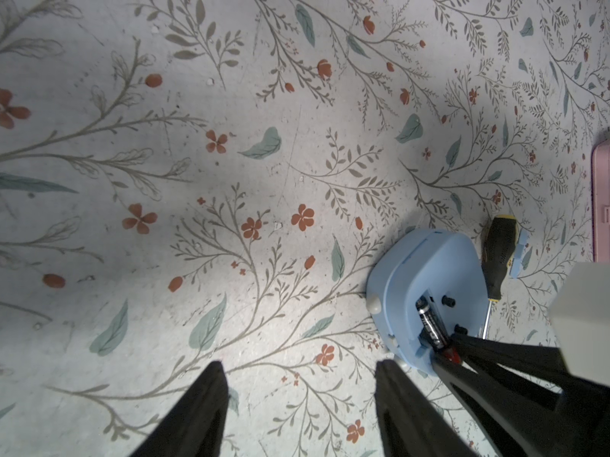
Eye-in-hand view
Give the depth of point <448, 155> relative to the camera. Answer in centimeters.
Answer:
Approximately 23.9 centimeters
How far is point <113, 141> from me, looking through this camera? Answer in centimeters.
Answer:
Approximately 11.5 centimeters
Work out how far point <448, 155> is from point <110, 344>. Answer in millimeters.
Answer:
Approximately 279 millimeters
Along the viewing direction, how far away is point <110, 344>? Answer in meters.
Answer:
Approximately 0.119 meters
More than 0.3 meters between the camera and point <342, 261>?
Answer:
No
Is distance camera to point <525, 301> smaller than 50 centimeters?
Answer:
Yes
